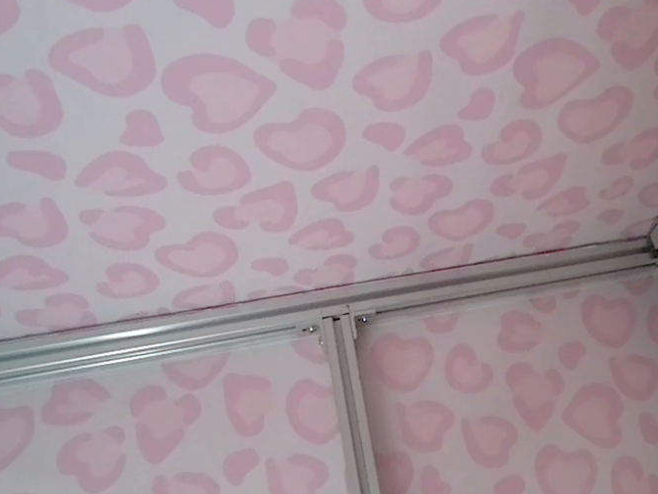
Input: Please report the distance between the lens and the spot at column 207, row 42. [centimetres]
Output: Approx. 50.6 cm
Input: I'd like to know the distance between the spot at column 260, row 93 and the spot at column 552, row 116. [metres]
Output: Approx. 0.254 m
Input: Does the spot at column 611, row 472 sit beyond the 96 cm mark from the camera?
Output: No
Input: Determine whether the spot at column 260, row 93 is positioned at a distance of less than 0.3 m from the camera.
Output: No
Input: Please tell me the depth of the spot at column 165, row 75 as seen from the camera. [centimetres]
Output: Approx. 52.6 cm
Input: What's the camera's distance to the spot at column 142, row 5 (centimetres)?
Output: Approx. 48.1 cm
